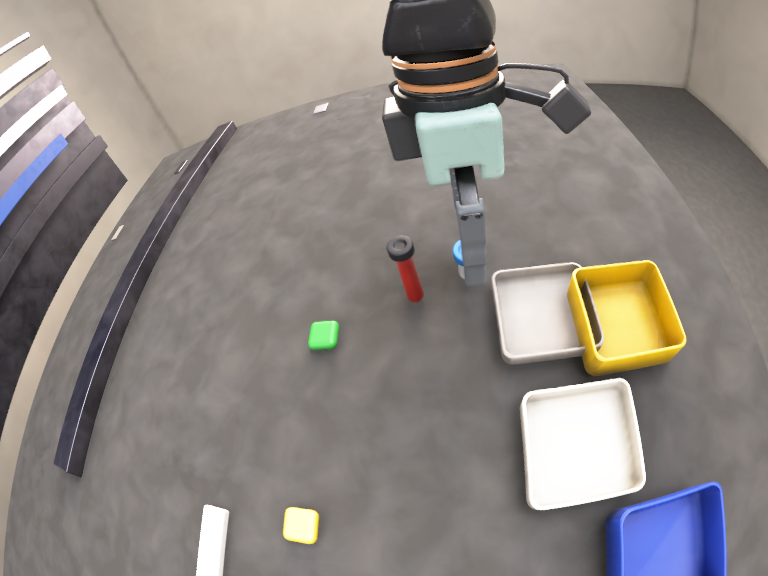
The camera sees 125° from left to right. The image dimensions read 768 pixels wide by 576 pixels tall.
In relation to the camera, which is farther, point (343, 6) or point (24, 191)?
point (343, 6)

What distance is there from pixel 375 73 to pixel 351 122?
79.27 inches

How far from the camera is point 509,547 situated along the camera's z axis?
0.639ft

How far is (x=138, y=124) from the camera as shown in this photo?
216.4 cm

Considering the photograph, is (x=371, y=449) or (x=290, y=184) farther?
(x=290, y=184)

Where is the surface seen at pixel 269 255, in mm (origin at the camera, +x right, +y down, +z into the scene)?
(-150, -42, 441)

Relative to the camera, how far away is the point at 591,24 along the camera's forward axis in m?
1.665

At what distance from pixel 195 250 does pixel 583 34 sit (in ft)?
8.978

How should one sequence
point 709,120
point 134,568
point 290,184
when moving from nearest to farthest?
1. point 134,568
2. point 290,184
3. point 709,120

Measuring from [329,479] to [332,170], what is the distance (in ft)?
1.421

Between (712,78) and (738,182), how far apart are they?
1084 millimetres

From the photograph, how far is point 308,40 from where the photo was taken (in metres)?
1.990

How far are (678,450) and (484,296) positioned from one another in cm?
23.1

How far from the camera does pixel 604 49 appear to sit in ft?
5.886

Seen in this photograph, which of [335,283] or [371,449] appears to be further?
[335,283]

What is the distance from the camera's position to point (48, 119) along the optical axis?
1.998ft

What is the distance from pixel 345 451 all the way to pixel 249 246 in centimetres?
31.6

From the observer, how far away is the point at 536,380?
266 millimetres

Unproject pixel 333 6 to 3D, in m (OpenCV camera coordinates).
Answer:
(-0.334, -1.863, 1.786)

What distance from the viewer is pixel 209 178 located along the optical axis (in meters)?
0.646

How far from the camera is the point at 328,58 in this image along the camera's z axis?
2.110 metres

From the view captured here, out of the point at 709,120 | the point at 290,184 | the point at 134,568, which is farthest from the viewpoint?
the point at 709,120

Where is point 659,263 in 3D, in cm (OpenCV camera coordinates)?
(29.0, -2.6, 29.0)
